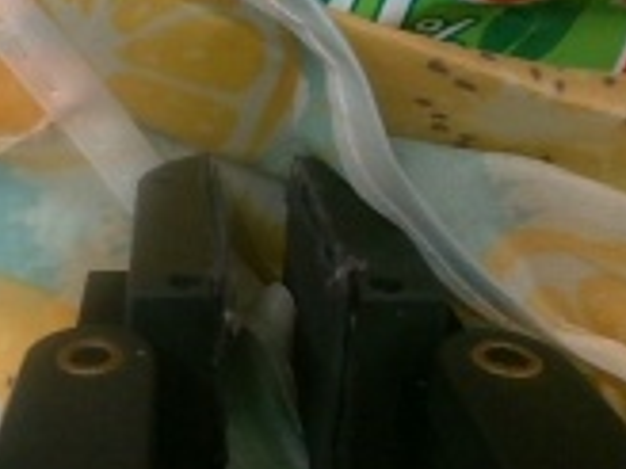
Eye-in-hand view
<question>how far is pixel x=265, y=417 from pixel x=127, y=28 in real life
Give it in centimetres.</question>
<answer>Pixel x=265, y=417 lies at a distance from pixel x=127, y=28 of about 5.0 cm.</answer>
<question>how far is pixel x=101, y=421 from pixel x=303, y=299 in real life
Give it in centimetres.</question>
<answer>Pixel x=101, y=421 lies at a distance from pixel x=303, y=299 of about 3.4 cm.</answer>
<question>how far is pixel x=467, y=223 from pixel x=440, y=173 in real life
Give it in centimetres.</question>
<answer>Pixel x=467, y=223 lies at a distance from pixel x=440, y=173 of about 0.7 cm.</answer>
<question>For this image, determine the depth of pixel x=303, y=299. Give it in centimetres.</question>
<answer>The range from the camera to pixel x=303, y=299 is 9.3 cm.</answer>
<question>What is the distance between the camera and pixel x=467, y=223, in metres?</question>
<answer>The distance between the lens and pixel x=467, y=223 is 0.108 m.</answer>
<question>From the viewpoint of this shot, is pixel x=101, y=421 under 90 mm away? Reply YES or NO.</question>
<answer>YES</answer>
